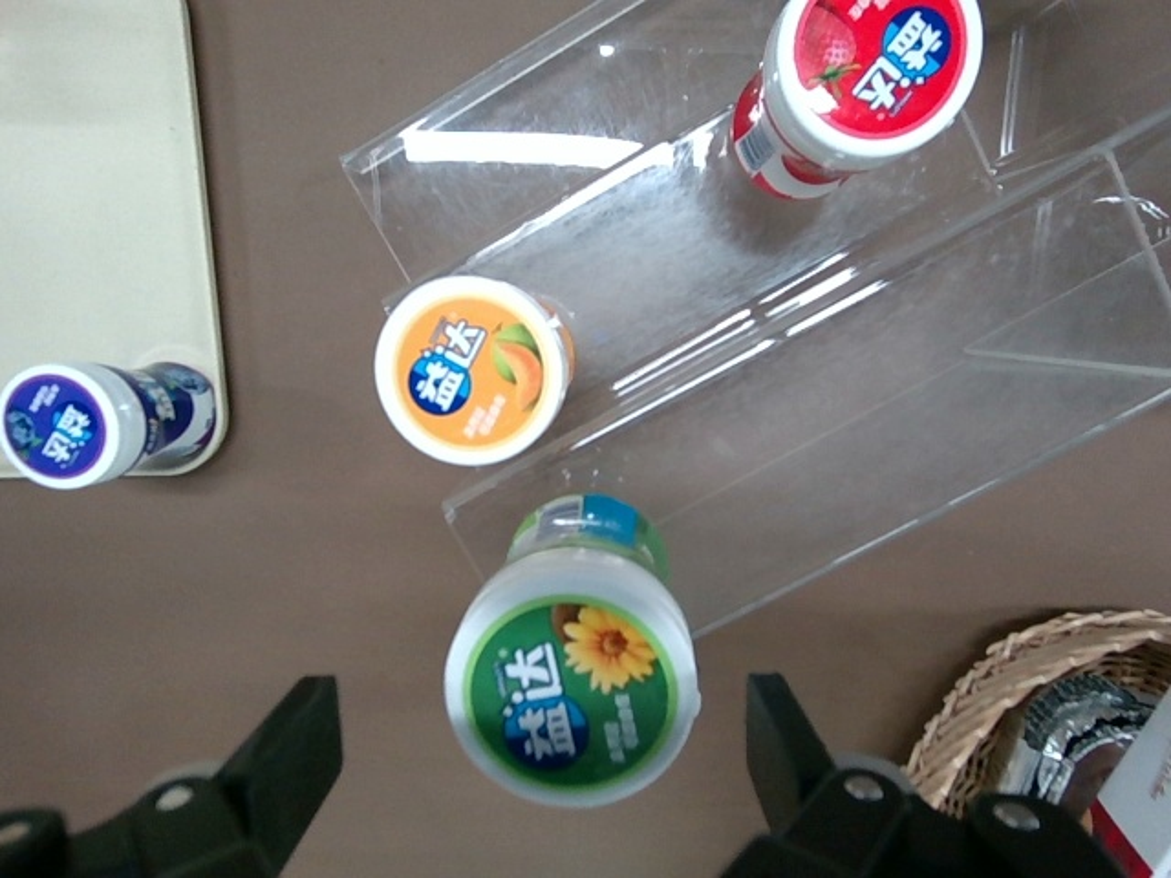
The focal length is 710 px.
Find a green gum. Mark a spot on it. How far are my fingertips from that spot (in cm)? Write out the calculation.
Where the fingertips would meet: at (549, 682), depth ≈ 15.5 cm
Green gum: at (569, 681), depth ≈ 14.6 cm
Forward = object depth - fingertip depth = 14.6 - 15.5 = -0.9 cm
Right of the fingertips ≈ 0.5 cm
Down from the fingertips ≈ -0.3 cm
Total distance = √(forward² + right² + down²) = √((-0.9)² + 0.5² + (-0.3)²) = 1.1 cm
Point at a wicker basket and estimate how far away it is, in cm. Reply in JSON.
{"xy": [1001, 688], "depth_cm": 33.2}
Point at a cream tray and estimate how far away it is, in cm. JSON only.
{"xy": [101, 182], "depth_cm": 36.4}
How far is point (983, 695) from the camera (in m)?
0.342
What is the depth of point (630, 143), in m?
0.352
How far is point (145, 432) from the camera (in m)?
0.316
